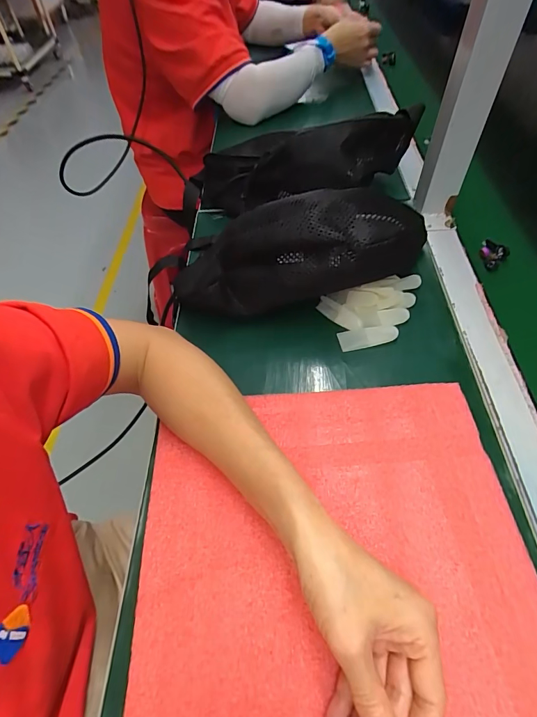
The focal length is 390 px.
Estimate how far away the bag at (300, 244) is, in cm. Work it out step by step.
Edge pixels: (174, 288), (422, 218)
Physical size ≈ 26.5 cm
Size in pixels = √((422 − 174)² + (288 − 218)²) = 258 px
Distance from the camera = focal length × physical size / size in pixels = 390 × 26.5 / 258 = 40.1 cm
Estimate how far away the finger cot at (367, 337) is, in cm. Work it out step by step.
Edge pixels: (338, 343), (398, 331)
Physical size ≈ 6.2 cm
Size in pixels = √((398 − 338)² + (343 − 331)²) = 61 px
Distance from the camera = focal length × physical size / size in pixels = 390 × 6.2 / 61 = 39.6 cm
